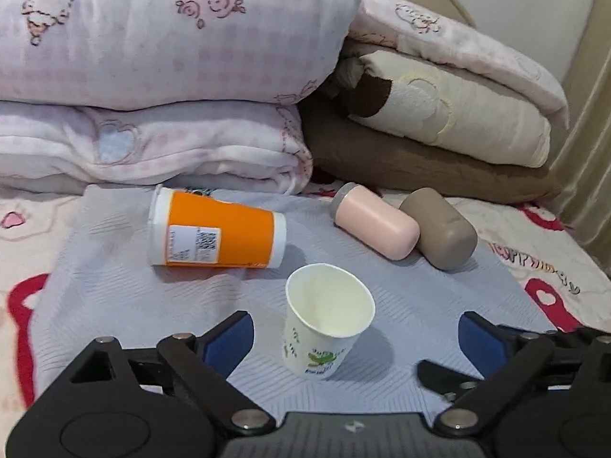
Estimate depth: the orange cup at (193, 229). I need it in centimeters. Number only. 29.4
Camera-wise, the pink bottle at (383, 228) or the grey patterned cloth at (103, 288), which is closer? grey patterned cloth
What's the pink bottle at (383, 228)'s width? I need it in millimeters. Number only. 56
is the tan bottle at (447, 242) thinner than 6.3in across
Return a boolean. True
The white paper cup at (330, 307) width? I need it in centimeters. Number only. 6.0
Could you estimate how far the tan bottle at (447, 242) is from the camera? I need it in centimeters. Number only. 43.0
